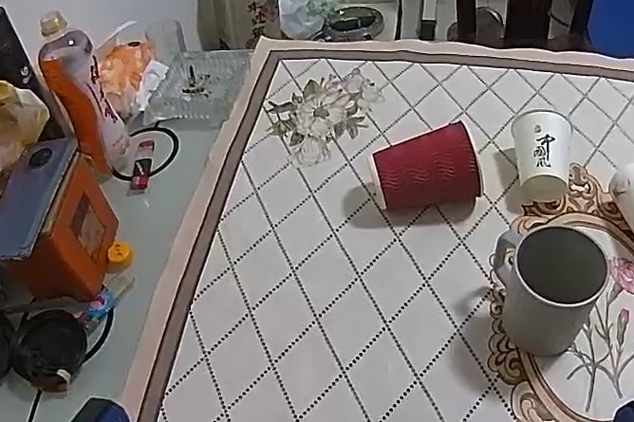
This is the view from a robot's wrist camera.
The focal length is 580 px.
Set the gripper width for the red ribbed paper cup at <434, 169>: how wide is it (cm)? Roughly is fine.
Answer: 7 cm, roughly.
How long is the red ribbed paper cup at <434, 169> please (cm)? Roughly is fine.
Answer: I'd guess 10 cm.
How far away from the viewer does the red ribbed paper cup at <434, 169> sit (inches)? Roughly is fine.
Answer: Maybe 23 in.
